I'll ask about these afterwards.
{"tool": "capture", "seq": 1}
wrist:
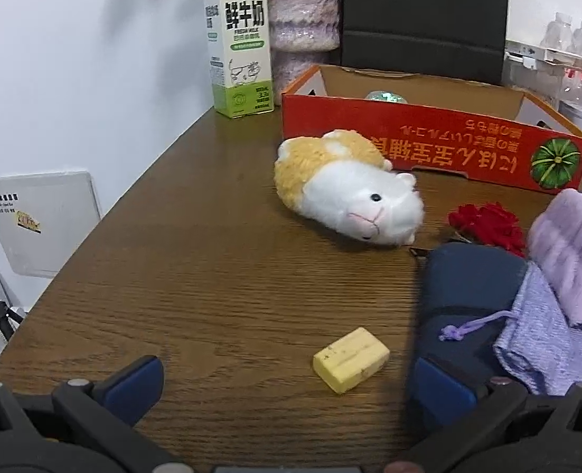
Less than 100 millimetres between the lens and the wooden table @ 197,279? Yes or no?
no
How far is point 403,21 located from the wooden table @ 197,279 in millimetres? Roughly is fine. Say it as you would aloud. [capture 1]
four hundred eighty-seven millimetres
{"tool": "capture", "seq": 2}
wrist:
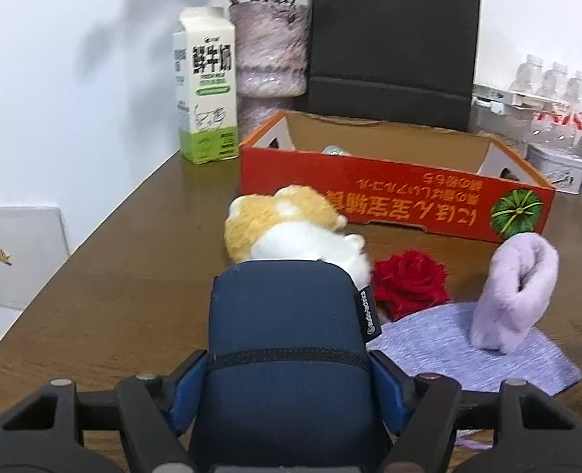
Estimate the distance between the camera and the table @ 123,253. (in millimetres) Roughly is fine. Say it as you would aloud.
three hundred thirty-two millimetres
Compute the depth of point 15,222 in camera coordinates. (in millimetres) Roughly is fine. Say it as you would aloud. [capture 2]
eight hundred fourteen millimetres
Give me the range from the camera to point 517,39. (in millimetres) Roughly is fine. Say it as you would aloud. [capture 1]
five hundred seventy-four millimetres
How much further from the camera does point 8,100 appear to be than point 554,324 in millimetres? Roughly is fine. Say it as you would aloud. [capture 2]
four hundred twenty-five millimetres
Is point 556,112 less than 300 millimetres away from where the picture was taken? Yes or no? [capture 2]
no
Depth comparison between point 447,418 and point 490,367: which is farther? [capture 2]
point 490,367
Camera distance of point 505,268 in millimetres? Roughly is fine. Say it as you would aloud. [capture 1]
one hundred ninety-six millimetres
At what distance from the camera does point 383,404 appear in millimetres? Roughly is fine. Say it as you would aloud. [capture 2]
one hundred fifteen millimetres
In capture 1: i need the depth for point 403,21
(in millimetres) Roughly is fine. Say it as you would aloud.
five hundred five millimetres
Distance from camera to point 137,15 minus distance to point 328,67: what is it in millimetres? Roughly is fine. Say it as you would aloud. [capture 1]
eighty-three millimetres
